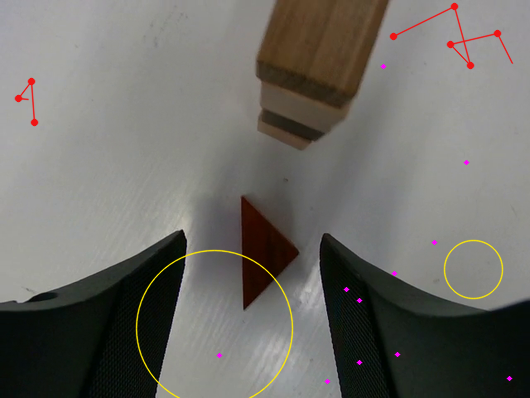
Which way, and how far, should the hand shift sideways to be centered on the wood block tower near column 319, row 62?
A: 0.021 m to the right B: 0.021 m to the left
A
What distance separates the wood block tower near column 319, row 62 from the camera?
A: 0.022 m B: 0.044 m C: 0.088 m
C
